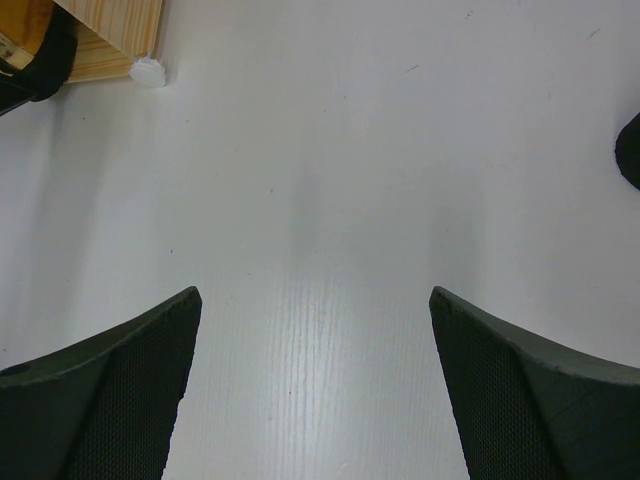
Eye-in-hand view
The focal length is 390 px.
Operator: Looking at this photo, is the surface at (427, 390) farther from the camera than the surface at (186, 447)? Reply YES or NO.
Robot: NO
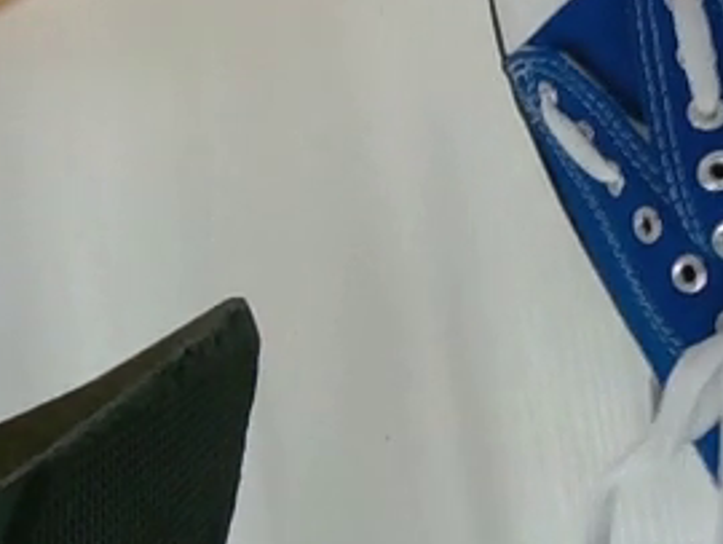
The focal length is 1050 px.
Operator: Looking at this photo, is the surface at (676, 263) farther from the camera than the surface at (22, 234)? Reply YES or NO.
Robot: NO
